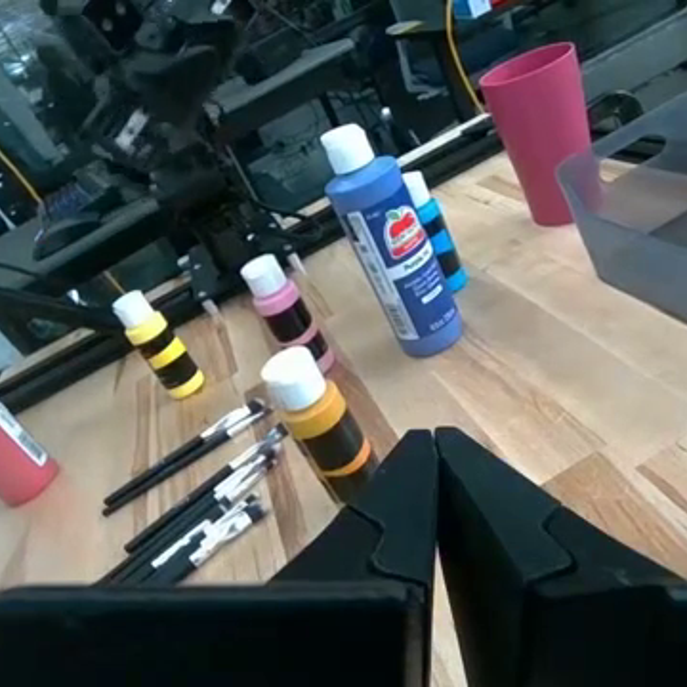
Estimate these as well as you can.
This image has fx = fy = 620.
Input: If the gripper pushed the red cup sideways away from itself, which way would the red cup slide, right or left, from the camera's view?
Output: Right.
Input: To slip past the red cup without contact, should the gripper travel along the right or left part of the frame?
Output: Left.
